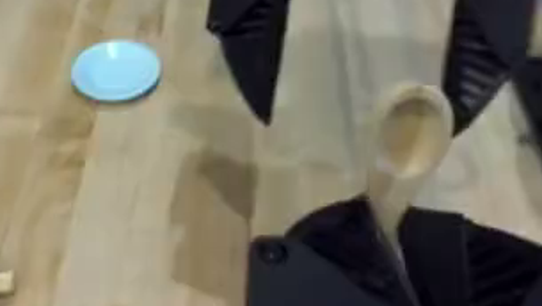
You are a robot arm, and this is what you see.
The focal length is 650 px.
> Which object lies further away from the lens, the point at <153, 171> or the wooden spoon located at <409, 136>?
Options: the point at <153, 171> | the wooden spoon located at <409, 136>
the point at <153, 171>
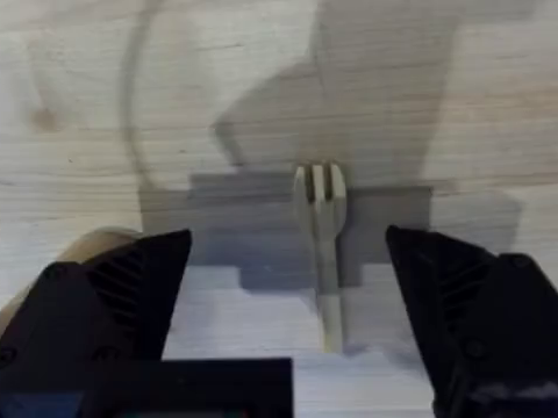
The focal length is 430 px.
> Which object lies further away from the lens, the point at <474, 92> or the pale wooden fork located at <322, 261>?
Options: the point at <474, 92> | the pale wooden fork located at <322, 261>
the pale wooden fork located at <322, 261>
